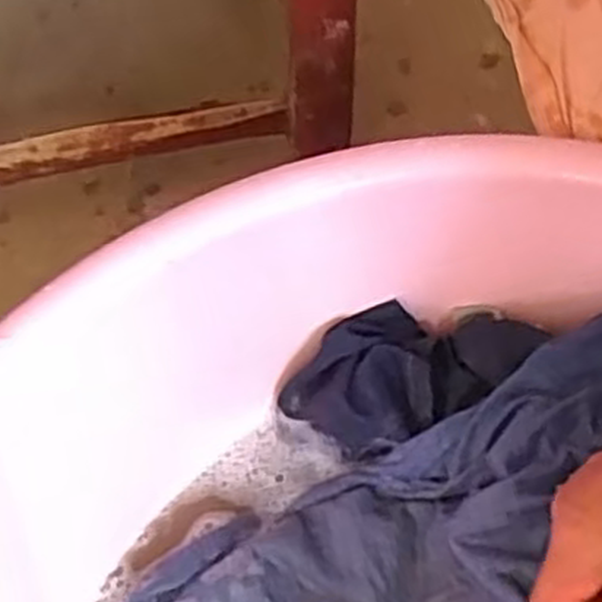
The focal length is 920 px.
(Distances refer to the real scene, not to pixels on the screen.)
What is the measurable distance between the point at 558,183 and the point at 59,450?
11.53 inches

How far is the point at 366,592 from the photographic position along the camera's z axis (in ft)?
1.72

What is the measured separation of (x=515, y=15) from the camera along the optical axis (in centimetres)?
51.1

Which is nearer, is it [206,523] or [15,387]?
[15,387]

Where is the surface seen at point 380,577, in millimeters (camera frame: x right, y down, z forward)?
(46, 147, 524)

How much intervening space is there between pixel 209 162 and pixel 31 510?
1.166ft

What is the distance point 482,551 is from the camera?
479 mm

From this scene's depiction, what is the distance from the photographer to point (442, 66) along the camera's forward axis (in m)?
0.81

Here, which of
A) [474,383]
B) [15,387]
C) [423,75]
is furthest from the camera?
[423,75]

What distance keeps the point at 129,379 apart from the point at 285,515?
0.12 m

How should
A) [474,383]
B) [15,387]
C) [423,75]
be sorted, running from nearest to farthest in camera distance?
[15,387]
[474,383]
[423,75]

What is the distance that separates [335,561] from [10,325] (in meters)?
0.22

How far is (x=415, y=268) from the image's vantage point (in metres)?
0.53

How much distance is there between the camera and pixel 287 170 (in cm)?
48.6

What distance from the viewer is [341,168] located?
1.593 feet

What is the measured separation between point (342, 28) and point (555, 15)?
0.605ft

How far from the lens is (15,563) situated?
1.665 feet

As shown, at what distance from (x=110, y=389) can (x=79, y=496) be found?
0.07m

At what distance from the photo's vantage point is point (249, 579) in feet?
1.75

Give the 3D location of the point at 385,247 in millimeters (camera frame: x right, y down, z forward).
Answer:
(48, -30, 517)

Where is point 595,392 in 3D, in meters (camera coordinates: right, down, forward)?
(0.158, 0.049, 0.487)
